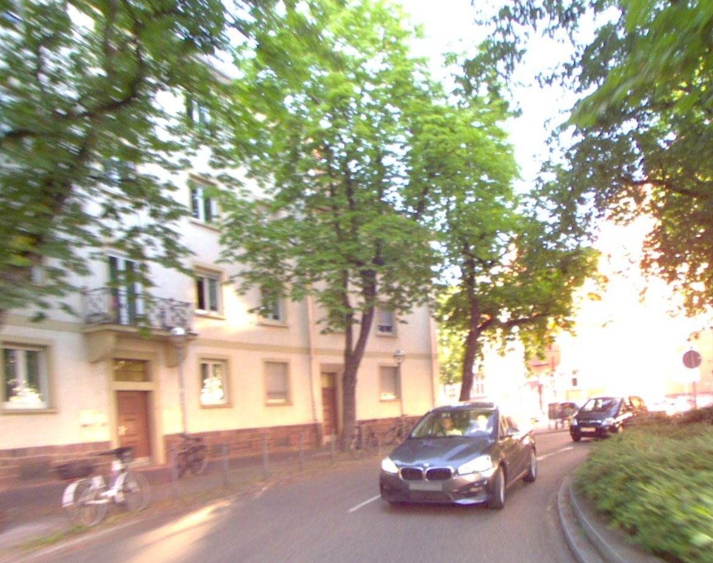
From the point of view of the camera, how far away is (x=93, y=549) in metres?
6.89

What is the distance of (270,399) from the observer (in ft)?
66.5

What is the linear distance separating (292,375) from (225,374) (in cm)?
316

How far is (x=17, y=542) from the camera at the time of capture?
725 centimetres

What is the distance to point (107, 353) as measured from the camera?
14189 mm

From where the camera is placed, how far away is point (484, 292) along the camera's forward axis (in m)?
22.4

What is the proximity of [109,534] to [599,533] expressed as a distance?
6.72m

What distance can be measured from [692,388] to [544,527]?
3532 cm

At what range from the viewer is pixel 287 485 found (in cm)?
1200

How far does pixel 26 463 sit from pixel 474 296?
16.2 metres

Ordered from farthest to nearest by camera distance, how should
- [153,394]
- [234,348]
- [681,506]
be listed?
1. [234,348]
2. [153,394]
3. [681,506]

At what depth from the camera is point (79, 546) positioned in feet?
22.6

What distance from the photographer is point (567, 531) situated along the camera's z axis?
19.6 ft

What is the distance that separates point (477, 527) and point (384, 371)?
18.8m

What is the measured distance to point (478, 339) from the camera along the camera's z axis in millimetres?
24126

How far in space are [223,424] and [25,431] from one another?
660 centimetres

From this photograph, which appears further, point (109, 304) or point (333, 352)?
point (333, 352)

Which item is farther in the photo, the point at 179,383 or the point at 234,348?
the point at 234,348

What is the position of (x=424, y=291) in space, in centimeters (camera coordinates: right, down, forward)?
(275, 45, 2274)

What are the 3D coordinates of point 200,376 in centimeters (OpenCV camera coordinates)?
(-501, 304, 1767)

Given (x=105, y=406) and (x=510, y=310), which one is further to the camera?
(x=510, y=310)

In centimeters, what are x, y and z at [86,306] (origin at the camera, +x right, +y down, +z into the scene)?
(-704, 72, 1481)

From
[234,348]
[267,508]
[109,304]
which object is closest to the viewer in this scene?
[267,508]
